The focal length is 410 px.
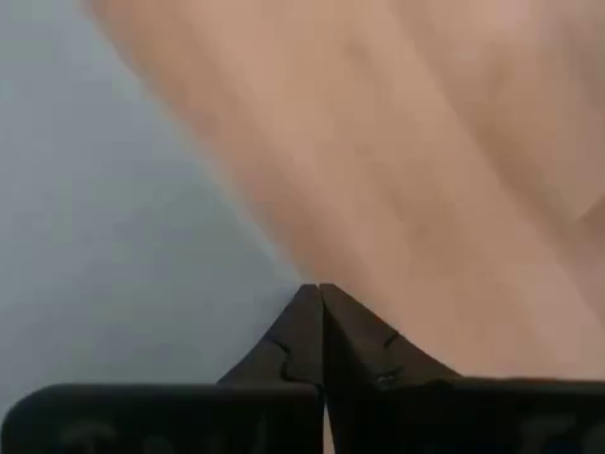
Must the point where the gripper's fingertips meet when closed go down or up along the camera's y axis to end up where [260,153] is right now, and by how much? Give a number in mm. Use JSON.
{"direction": "up", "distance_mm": 41}

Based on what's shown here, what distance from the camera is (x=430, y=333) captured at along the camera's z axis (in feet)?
0.440

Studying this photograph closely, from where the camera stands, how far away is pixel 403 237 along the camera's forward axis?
136 millimetres

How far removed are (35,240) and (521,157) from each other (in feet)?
0.538

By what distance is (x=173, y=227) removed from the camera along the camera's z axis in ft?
0.369

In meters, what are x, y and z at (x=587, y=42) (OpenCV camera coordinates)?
(0.121, -0.079, 0.182)

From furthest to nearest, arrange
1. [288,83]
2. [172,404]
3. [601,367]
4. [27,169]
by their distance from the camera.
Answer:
[601,367] > [288,83] > [27,169] > [172,404]

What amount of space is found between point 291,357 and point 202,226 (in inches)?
2.35

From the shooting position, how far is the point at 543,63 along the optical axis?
17.1cm

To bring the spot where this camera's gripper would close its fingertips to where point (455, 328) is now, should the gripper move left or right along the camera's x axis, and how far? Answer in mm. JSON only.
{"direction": "right", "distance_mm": 47}

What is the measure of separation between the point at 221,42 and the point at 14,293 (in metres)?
0.092

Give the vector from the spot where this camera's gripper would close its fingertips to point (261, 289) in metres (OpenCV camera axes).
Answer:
(-0.015, -0.001, 0.008)

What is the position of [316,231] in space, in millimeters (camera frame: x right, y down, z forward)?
(4, 1, 127)

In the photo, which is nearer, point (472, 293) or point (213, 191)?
point (213, 191)

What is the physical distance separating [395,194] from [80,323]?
0.101m

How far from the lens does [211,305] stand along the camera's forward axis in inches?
4.43

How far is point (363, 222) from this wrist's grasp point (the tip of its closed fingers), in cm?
3.5

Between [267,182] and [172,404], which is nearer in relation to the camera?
[172,404]

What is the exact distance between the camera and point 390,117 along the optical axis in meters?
0.142

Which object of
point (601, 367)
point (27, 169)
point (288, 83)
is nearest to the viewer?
point (27, 169)

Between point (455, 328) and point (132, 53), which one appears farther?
point (455, 328)

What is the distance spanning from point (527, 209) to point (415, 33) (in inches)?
3.01

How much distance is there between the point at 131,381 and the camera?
0.103 metres

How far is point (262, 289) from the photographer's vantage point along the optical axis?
0.388 feet

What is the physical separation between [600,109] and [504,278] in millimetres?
91

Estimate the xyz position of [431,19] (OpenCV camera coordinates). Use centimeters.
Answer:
(4.8, -7.7, 15.5)

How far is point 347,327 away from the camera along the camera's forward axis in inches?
3.11
